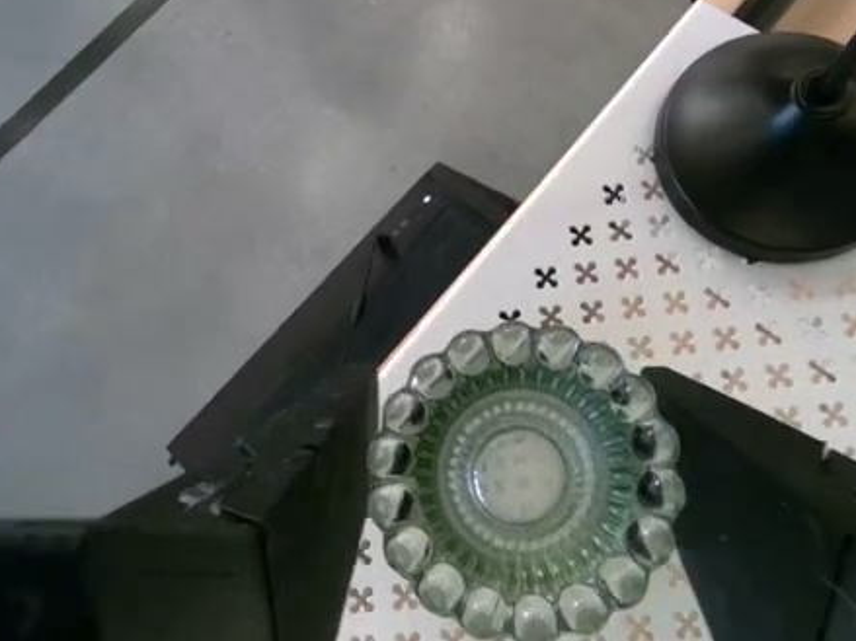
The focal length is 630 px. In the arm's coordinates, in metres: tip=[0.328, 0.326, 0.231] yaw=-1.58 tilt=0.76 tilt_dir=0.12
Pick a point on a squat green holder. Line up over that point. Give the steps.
Squat green holder: at (527, 478)
Spot straight below the gripper: (512, 410)
Gap right in the picture ≈ 0.002 m
Gap up in the picture ≈ -0.014 m
Picture right, in the arm's axes = (cos(yaw), sin(yaw)) = (cos(-1.58), sin(-1.58)) = (-0.009, -1.000)
Picture up, in the arm's axes = (-sin(yaw), cos(yaw)) = (1.000, -0.009)
Move = gap right · picture right + gap up · picture up = 0.002 · (-0.009, -1.000) + (-0.014) · (1.000, -0.009) = (-0.014, -0.002) m
New position = tip + move = (0.328, 0.326) + (-0.014, -0.002) = (0.314, 0.324) m
Distance to move = √((-0.014)² + (-0.002)²) = 0.014 m
Lined up to begin with (within 0.02 m)? 0.014 < 0.02, so yes
